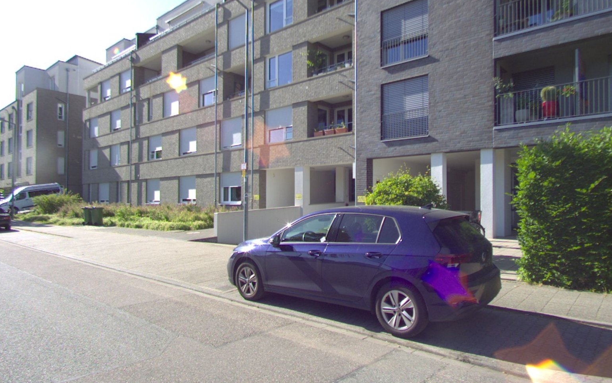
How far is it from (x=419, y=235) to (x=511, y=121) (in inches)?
408

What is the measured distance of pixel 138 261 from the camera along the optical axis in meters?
10.5

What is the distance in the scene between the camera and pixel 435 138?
567 inches

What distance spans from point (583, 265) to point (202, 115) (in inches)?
871

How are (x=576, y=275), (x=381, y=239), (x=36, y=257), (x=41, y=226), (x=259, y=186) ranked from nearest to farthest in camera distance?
1. (x=381, y=239)
2. (x=576, y=275)
3. (x=36, y=257)
4. (x=259, y=186)
5. (x=41, y=226)

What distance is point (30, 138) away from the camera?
4254 cm

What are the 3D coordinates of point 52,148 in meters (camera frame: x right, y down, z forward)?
(-27.03, -4.48, 42.04)

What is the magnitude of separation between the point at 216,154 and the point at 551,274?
19.6 m

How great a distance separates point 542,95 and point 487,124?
5.76ft

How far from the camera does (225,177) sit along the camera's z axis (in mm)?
23339

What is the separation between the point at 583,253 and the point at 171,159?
25.1 metres

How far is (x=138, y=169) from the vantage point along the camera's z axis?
3015cm

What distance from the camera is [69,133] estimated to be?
4333 cm

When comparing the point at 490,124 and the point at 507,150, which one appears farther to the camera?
the point at 507,150

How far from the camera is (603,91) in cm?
1283

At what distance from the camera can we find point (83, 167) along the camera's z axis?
123 feet

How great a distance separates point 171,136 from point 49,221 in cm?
1090

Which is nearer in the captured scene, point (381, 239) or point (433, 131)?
point (381, 239)

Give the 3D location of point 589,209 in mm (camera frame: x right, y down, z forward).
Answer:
(4586, 287, 6391)

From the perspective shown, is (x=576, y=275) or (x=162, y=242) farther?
(x=162, y=242)

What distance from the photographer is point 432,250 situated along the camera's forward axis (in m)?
4.32

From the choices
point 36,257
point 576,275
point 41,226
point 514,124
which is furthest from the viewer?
point 41,226

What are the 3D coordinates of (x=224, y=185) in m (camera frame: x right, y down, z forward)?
(-4.87, -0.33, 23.44)
